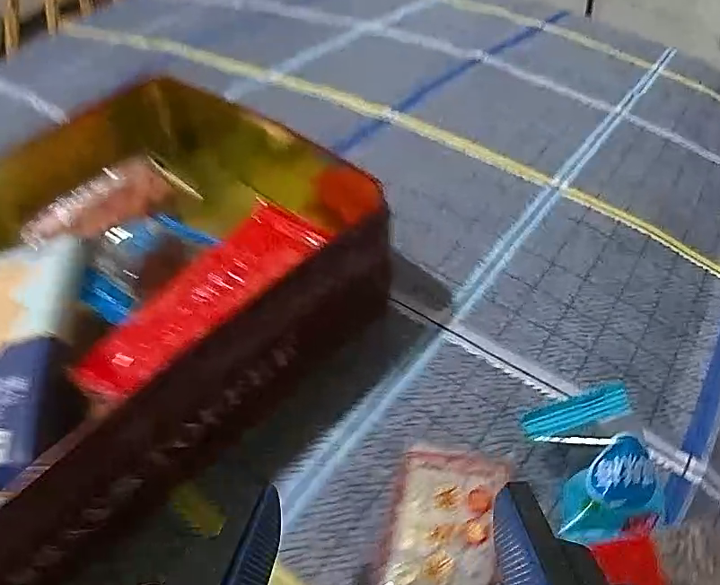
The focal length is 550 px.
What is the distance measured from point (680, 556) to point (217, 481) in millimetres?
140

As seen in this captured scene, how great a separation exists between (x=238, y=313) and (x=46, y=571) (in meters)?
0.101

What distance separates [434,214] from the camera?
24.8cm

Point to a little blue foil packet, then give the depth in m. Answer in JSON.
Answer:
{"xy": [615, 483], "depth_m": 0.135}

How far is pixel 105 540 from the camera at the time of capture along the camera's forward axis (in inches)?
5.85

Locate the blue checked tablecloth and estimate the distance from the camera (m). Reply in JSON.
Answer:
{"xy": [606, 245], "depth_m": 0.232}

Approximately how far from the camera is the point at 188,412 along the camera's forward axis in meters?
0.152

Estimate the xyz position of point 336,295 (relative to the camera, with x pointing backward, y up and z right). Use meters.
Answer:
(-0.181, -0.001, -0.008)

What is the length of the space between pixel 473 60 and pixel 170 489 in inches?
13.12

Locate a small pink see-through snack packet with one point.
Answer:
(440, 538)

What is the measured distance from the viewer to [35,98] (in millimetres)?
383

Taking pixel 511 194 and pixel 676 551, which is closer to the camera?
pixel 676 551

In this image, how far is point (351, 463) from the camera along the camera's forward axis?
6.68 inches

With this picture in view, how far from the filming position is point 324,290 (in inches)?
6.87

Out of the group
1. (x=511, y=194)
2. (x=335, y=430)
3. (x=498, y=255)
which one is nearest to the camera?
(x=335, y=430)

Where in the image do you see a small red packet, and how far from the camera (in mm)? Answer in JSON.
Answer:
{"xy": [637, 563], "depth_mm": 110}

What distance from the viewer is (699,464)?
158 mm

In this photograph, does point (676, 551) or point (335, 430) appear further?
point (335, 430)

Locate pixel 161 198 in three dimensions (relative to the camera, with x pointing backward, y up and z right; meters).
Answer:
(-0.244, 0.045, -0.092)

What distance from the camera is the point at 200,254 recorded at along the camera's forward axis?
0.717 feet

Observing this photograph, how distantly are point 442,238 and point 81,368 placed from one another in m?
0.156
